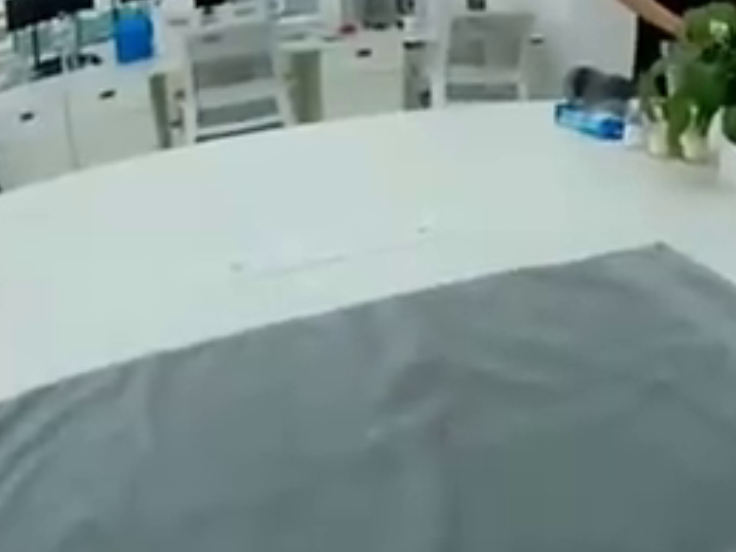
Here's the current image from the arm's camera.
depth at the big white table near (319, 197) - 78.5 centimetres
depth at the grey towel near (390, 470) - 35.0 centimetres
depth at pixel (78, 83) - 247.9 centimetres
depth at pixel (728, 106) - 70.4 centimetres
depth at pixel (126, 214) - 80.3 centimetres
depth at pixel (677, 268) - 55.8 centimetres
